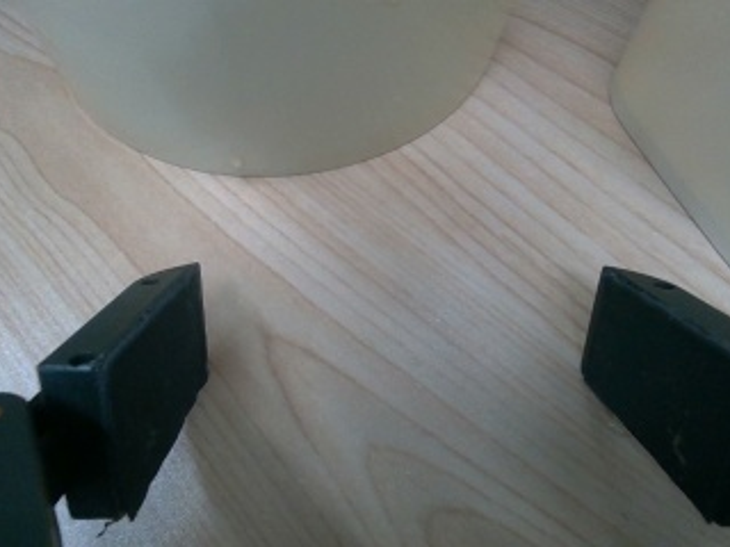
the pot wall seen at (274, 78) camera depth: 4 inches
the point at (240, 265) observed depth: 4 inches
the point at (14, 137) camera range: 5 inches
